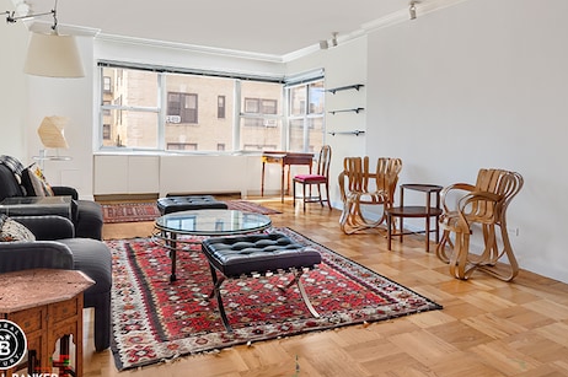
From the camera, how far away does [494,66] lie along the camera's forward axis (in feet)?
12.9

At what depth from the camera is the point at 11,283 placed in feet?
5.76

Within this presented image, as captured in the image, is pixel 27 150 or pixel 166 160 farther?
pixel 166 160

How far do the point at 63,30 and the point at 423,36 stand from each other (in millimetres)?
4776

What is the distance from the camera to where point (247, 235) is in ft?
10.4

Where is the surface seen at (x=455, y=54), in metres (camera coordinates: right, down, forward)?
(1.70, -1.33, 4.35)

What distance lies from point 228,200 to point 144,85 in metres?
2.36

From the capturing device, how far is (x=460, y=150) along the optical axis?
171 inches

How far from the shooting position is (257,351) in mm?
2308

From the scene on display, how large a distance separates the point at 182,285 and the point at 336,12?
3486 mm

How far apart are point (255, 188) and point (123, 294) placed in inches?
202

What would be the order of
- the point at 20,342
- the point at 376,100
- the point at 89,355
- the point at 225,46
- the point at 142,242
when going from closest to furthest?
the point at 20,342
the point at 89,355
the point at 142,242
the point at 376,100
the point at 225,46

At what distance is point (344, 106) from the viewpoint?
6.39m

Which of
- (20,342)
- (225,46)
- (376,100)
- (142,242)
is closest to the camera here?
(20,342)

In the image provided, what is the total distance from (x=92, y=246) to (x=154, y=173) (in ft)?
16.1

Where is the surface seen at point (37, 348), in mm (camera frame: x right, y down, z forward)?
(-854, 551, 1641)

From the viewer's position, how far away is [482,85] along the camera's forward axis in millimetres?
4069

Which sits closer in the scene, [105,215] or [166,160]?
[105,215]

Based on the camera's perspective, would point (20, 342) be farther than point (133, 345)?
No

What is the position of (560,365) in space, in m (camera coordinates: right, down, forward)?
(1.32, 0.84, 2.17)

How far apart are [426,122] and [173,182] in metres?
4.30

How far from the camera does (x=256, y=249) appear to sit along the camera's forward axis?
275 cm

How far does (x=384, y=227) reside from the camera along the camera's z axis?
5.33 m
